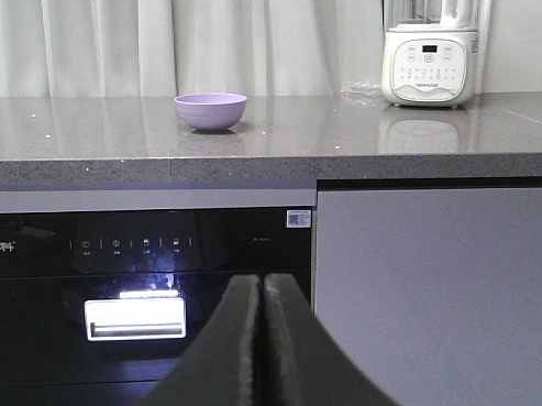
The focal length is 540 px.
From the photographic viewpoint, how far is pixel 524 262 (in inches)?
36.55

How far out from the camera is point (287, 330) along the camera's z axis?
0.092m

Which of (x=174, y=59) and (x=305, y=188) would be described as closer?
(x=305, y=188)

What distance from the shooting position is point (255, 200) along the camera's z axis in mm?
870

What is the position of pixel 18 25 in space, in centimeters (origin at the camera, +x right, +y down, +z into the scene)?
(-63.0, -44.2, 134.7)

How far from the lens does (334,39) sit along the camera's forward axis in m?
1.419

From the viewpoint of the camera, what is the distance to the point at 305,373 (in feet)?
0.263

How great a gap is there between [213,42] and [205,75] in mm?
88

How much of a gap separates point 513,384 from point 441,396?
13.2 cm

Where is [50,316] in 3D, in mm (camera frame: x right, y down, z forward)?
(-367, 188, 918)

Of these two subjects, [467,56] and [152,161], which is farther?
[467,56]

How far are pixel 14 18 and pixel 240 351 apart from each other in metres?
1.482

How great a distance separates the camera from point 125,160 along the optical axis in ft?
2.683

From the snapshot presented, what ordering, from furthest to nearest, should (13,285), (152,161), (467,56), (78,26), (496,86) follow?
(496,86), (78,26), (467,56), (13,285), (152,161)

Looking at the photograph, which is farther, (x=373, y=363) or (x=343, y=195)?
(x=373, y=363)

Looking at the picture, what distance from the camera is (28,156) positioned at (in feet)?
2.719

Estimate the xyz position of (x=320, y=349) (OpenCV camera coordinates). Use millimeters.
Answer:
(8, 23, 88)

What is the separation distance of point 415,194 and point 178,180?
0.373 meters

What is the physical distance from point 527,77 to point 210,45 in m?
0.843

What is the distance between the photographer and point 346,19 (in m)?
1.403

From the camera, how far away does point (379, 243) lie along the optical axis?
2.967ft

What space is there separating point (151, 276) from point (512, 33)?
3.681 ft

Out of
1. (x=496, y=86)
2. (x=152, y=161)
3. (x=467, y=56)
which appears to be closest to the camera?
(x=152, y=161)
